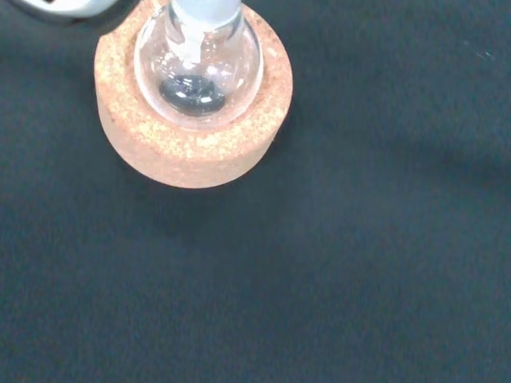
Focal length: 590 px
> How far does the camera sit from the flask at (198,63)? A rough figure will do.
Roughly 9 inches
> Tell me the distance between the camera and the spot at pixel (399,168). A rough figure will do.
Roughly 11 inches
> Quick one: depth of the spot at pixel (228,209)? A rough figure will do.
Roughly 10 inches
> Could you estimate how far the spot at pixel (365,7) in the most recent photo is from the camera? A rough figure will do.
Roughly 12 inches
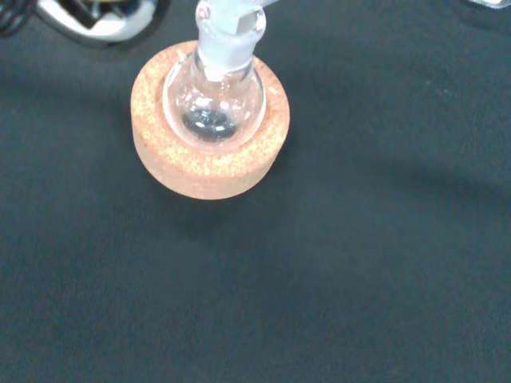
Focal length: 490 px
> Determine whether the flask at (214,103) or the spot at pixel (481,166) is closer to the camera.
The flask at (214,103)
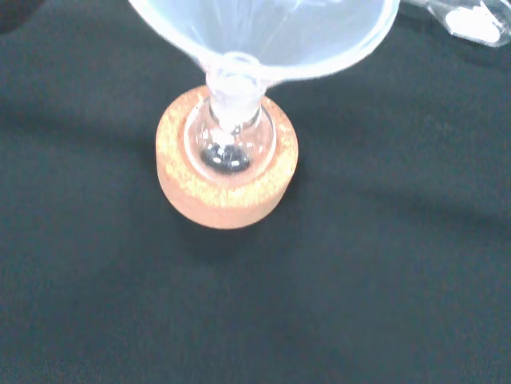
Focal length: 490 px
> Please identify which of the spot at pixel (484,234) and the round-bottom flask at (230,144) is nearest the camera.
The round-bottom flask at (230,144)
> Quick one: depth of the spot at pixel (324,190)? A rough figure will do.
Roughly 12 inches
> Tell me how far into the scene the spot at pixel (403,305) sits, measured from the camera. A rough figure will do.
Roughly 11 inches
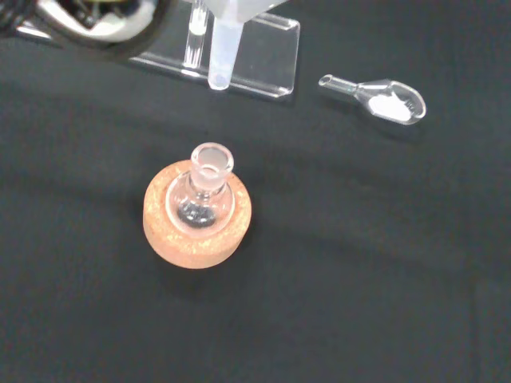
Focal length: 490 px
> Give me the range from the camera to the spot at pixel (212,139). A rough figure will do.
Roughly 17 inches
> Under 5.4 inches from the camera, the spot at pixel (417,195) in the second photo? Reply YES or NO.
NO
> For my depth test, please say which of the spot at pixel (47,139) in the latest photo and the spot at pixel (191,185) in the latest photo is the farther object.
The spot at pixel (47,139) in the latest photo
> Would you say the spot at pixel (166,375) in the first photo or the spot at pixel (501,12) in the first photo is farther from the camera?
The spot at pixel (501,12) in the first photo
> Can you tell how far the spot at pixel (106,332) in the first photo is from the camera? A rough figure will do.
Roughly 9 inches
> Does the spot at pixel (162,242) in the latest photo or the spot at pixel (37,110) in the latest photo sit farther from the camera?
The spot at pixel (37,110) in the latest photo
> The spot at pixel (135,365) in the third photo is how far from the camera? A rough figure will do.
Roughly 10 inches
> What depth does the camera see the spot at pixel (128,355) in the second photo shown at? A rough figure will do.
Roughly 9 inches
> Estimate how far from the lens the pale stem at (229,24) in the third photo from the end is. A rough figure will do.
Roughly 7 inches
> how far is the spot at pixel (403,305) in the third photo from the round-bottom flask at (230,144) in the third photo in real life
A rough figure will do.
Roughly 5 inches
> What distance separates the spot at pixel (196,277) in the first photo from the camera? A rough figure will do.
Roughly 9 inches
